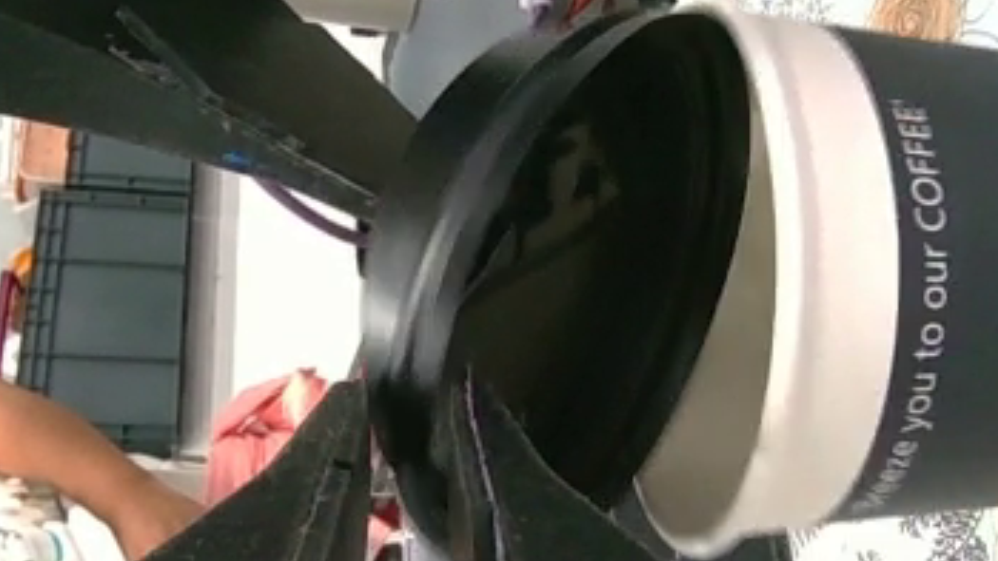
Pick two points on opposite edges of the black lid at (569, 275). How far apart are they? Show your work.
Physical size: about 5.0 cm
Endpoints: (366, 269), (722, 281)
Apparent size = sqrt((722 - 366)^2 + (281 - 269)^2) = 356 px
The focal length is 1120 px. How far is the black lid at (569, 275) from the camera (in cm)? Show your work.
Depth = focal length * physical size / apparent size = 1120 * 5.0 / 356 = 15.7 cm
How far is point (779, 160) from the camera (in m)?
0.137
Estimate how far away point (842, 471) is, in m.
0.146
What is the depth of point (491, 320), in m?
0.157
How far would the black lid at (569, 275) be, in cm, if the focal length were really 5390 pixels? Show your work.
Depth = focal length * physical size / apparent size = 5390 * 5.0 / 356 = 75.7 cm
